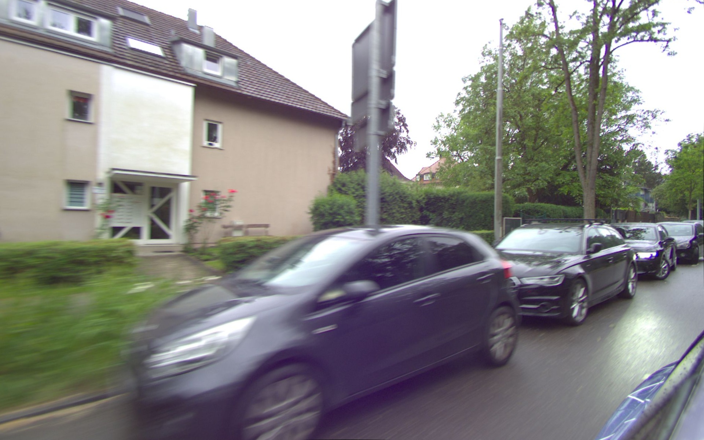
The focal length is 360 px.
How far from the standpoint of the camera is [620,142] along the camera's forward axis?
901 inches

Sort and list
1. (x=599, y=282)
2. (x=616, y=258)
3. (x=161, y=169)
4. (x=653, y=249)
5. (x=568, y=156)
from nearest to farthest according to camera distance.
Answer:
(x=599, y=282)
(x=616, y=258)
(x=653, y=249)
(x=161, y=169)
(x=568, y=156)

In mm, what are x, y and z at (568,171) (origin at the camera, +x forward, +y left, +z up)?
(25494, -15507, 3007)

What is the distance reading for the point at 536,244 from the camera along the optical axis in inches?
274

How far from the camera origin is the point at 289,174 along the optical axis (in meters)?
16.4

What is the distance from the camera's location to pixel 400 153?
55774 mm

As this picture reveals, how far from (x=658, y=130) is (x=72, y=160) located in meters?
30.7

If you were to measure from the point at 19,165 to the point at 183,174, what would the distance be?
14.2 ft

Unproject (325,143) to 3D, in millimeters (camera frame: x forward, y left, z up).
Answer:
(17642, 1052, 3346)

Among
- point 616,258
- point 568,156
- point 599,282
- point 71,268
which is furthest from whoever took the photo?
point 568,156

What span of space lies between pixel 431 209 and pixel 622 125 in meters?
15.1

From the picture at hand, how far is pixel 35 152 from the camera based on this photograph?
1056cm

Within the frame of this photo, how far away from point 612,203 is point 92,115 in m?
35.0

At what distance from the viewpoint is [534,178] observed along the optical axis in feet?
84.5

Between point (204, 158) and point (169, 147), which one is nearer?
point (169, 147)

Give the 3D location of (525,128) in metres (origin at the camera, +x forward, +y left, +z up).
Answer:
(26.67, -13.03, 6.18)

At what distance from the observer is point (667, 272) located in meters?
9.34

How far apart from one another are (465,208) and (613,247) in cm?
1184

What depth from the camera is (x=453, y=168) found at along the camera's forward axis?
3908 centimetres

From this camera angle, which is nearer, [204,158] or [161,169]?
[161,169]

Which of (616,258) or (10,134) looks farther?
(10,134)

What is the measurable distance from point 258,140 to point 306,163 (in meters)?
2.50

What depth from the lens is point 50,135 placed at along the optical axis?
35.4 feet
